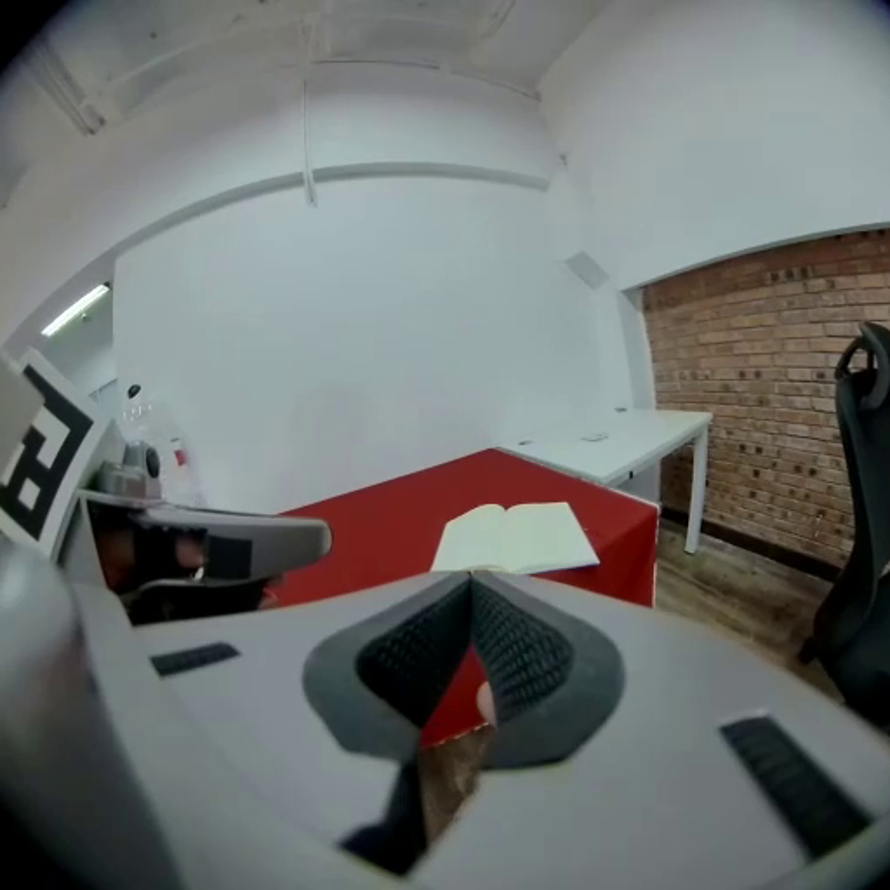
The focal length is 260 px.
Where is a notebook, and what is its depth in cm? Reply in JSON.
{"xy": [527, 539], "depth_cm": 48.2}
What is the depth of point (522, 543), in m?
0.474
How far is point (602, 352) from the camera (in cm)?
139.2
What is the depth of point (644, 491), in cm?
150.3
